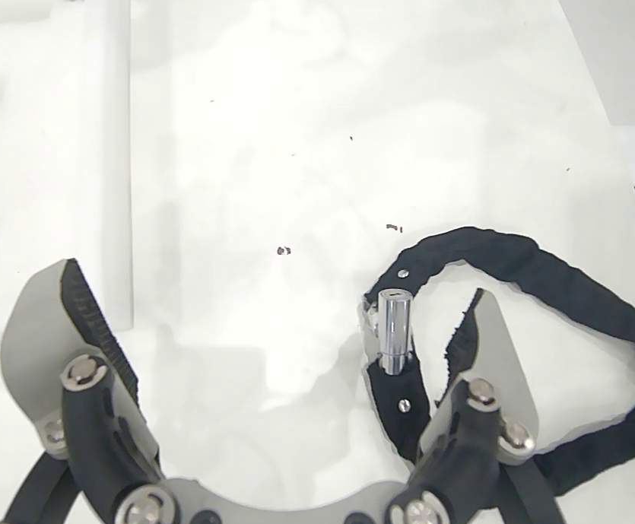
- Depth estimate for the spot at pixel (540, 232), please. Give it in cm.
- 28.1 cm
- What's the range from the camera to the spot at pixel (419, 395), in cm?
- 21.2 cm
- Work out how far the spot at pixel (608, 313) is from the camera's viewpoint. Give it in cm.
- 25.1 cm
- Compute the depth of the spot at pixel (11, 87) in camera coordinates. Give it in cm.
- 22.8 cm
